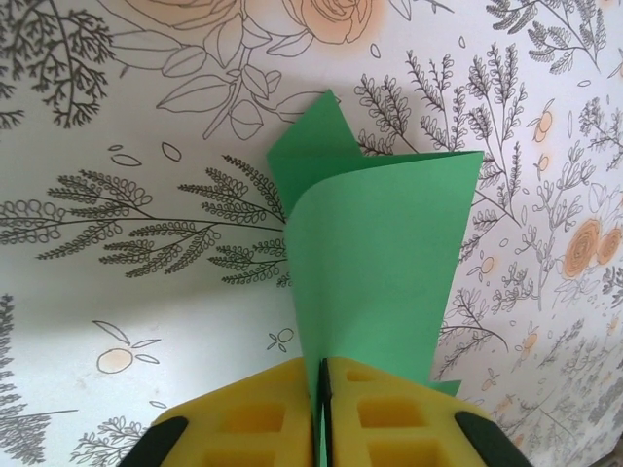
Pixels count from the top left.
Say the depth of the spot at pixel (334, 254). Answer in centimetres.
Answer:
Approx. 10.0 cm
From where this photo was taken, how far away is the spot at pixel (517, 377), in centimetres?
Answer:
Approx. 24.8 cm
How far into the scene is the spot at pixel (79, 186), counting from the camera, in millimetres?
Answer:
Approx. 84 mm
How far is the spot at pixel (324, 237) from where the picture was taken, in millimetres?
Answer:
Approx. 97 mm
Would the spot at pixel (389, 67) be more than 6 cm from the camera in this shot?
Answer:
Yes
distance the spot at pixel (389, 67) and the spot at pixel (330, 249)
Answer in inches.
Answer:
Approx. 2.4 in
